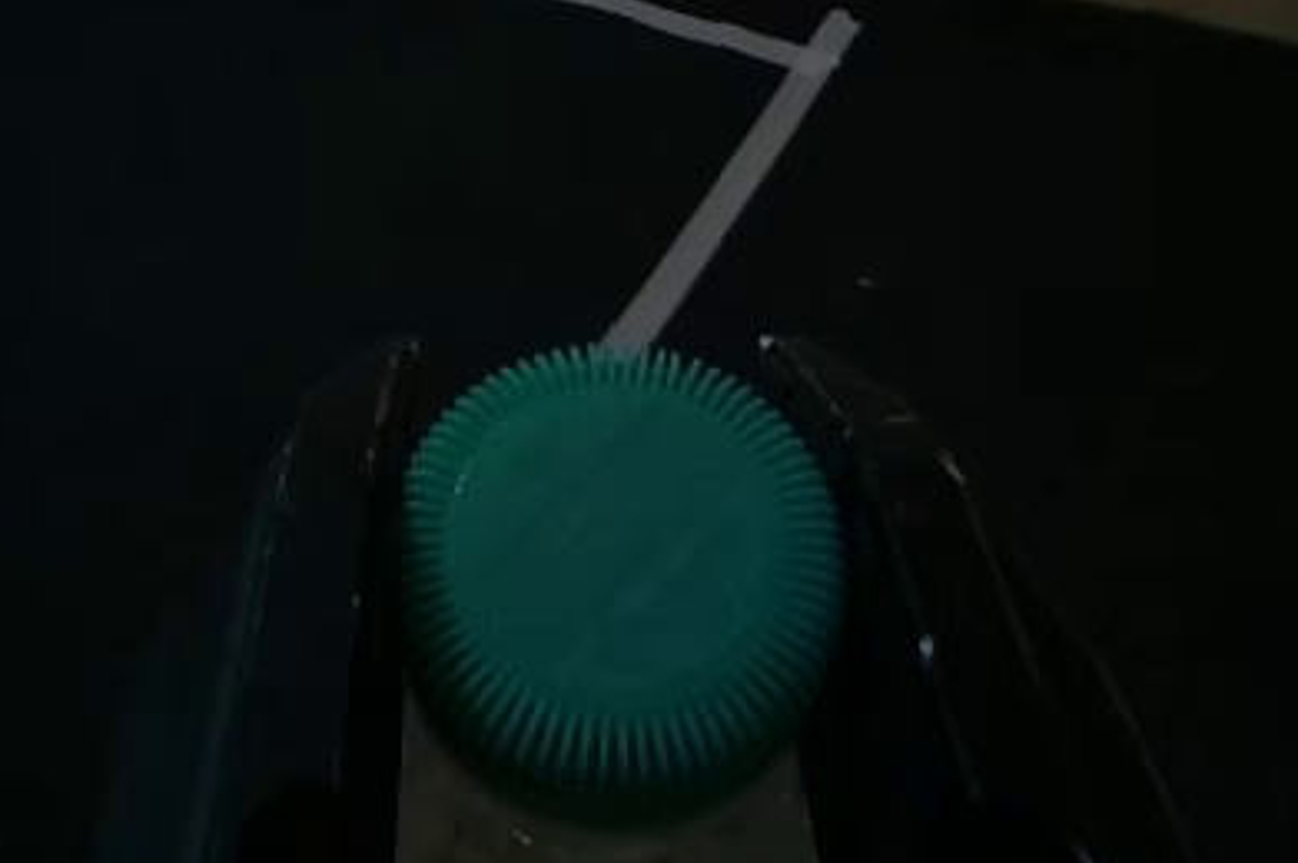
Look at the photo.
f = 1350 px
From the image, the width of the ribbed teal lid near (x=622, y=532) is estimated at 1.0 inches.
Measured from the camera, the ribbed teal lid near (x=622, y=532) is 3.1 inches away.
